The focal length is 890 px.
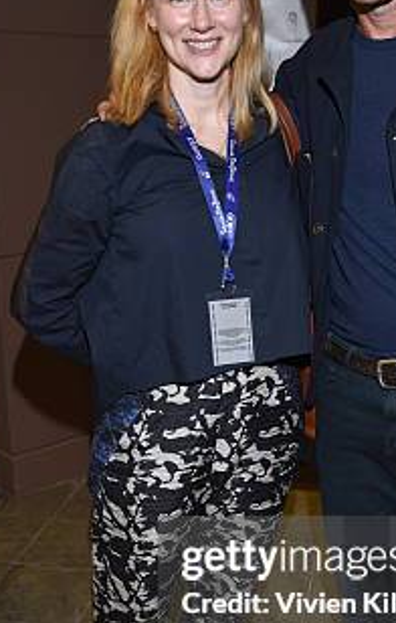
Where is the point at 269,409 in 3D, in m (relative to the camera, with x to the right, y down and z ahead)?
(0.15, 0.21, 1.86)

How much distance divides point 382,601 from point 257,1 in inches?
52.2

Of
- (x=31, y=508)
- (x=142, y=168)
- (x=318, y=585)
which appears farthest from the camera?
(x=31, y=508)

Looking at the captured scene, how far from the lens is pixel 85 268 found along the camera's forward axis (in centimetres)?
180

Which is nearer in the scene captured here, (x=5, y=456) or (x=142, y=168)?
(x=142, y=168)

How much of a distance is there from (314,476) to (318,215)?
7.57 ft

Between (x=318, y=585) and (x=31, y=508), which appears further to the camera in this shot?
(x=31, y=508)

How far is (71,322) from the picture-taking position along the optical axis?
1887 mm

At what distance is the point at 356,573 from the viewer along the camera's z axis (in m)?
2.02

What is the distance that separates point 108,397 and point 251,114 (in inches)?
26.2

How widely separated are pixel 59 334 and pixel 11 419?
2071 mm

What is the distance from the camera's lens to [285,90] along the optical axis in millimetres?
2093

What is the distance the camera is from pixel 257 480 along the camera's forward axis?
6.21 feet

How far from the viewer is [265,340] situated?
1.81m

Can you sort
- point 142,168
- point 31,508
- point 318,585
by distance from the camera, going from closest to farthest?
point 142,168
point 318,585
point 31,508

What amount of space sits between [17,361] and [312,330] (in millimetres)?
2192

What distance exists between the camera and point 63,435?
4010mm

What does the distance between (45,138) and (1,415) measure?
46.6 inches

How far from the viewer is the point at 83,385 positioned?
13.2 feet

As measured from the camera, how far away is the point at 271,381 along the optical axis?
1.86 m

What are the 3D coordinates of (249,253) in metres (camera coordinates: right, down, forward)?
(0.10, -0.11, 1.81)

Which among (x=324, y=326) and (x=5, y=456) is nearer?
(x=324, y=326)

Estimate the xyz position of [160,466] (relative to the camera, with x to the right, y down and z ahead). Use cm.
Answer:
(-7, 31, 180)
